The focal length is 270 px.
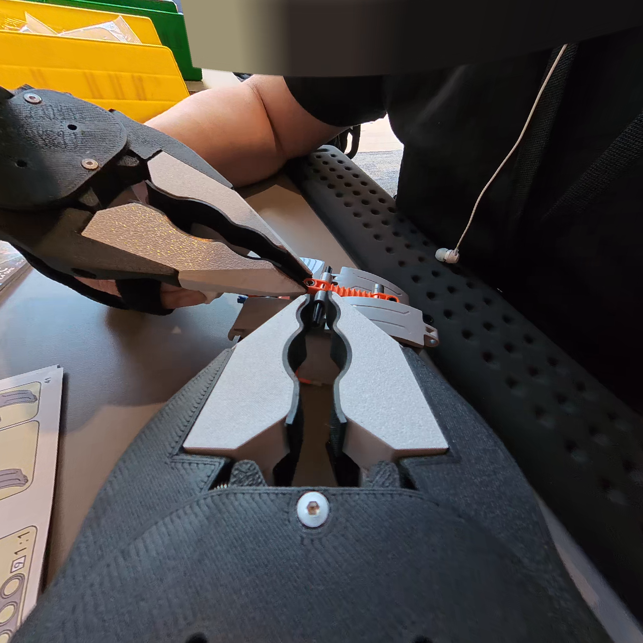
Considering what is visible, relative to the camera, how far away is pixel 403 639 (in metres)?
0.04

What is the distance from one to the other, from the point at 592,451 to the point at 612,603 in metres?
0.07

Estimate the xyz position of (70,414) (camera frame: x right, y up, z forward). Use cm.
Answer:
(-14.3, -5.3, 15.3)

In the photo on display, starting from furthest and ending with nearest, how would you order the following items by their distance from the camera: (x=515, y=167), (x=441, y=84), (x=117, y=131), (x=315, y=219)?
1. (x=315, y=219)
2. (x=441, y=84)
3. (x=515, y=167)
4. (x=117, y=131)

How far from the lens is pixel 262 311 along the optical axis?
152 millimetres

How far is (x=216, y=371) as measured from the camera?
8.6 cm

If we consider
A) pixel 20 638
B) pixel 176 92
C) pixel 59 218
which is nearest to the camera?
pixel 20 638

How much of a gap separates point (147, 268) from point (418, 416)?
121 millimetres

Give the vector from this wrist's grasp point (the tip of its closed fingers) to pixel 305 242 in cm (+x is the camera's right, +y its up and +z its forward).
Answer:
(-1.7, 6.8, 13.1)

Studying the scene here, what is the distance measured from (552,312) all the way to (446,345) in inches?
4.16

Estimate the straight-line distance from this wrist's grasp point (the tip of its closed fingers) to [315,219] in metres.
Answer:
0.19

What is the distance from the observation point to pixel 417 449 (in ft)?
0.21

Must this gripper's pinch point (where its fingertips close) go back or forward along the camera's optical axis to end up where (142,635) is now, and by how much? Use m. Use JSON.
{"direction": "back", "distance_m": 0.115}

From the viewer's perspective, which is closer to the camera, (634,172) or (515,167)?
(634,172)

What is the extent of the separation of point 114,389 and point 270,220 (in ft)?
0.71

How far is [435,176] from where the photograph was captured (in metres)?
0.25

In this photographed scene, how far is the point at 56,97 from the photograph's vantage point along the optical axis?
5.05 inches

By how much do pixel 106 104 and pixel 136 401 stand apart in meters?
0.38

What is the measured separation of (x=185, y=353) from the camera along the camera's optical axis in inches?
7.35

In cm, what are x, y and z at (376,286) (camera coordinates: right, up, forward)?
(3.3, 2.1, 16.4)

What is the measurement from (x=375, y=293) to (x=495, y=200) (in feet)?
0.47

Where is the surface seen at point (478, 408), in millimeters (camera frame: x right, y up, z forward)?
(106, -59, 183)

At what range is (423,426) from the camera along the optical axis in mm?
69

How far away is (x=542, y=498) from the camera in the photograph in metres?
0.16

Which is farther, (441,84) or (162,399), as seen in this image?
(441,84)

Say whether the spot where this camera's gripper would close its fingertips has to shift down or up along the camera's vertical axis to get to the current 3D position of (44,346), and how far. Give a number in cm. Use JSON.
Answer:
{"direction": "down", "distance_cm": 3.1}
